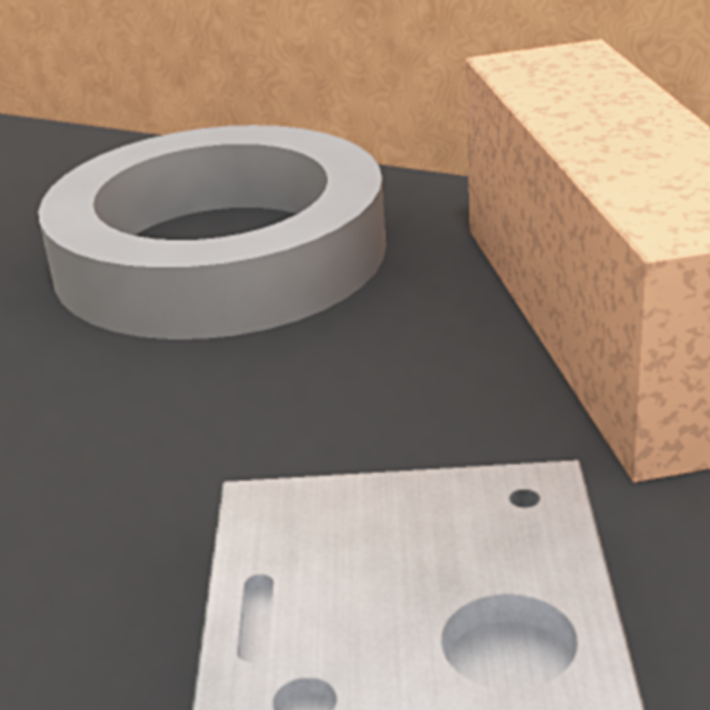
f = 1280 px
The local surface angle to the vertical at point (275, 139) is 88 degrees.
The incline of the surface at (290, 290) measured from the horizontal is 90 degrees.
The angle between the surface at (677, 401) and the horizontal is 90 degrees.
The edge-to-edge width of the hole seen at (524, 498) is 0.7 centimetres.
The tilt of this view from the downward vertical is 59 degrees.
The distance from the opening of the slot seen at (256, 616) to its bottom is 0.3 centimetres.
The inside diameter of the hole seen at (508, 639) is 2.5 centimetres.
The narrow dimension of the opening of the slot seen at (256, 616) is 0.6 centimetres.
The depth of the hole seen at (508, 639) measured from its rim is 0.7 centimetres.
